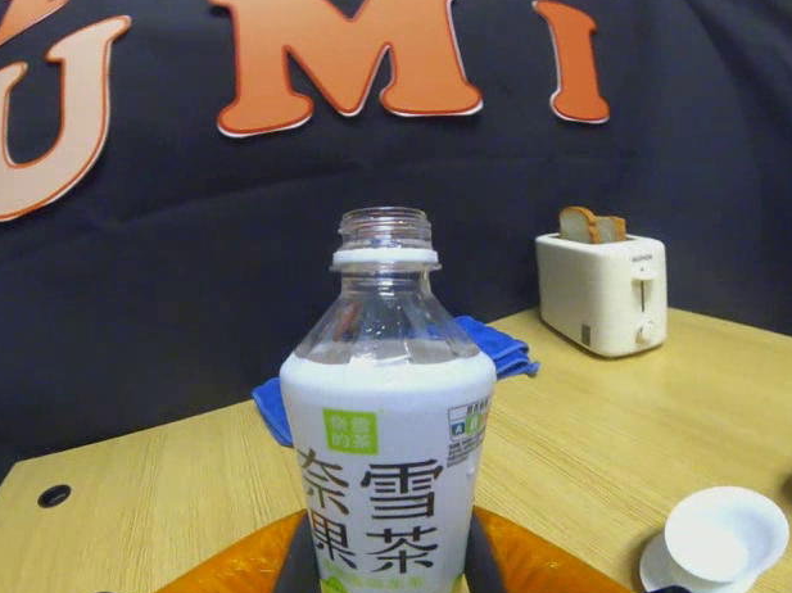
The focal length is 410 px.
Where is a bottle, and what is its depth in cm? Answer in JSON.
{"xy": [387, 372], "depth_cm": 8.3}
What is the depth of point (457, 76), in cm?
46.0
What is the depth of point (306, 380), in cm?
8.8
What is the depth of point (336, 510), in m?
0.093
